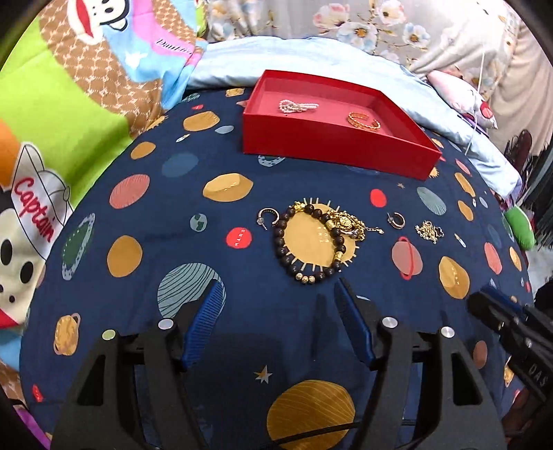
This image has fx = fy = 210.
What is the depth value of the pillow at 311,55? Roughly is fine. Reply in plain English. The pillow at 311,55 appears at a camera distance of 60 centimetres.
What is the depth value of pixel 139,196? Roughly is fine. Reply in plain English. Pixel 139,196 appears at a camera distance of 18 centimetres.
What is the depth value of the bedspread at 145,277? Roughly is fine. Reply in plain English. The bedspread at 145,277 appears at a camera distance of 13 centimetres.
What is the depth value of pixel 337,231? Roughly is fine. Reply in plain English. Pixel 337,231 appears at a camera distance of 17 centimetres.
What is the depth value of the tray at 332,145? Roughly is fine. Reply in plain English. The tray at 332,145 appears at a camera distance of 21 centimetres.
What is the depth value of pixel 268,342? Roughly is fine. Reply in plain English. Pixel 268,342 appears at a camera distance of 12 centimetres.
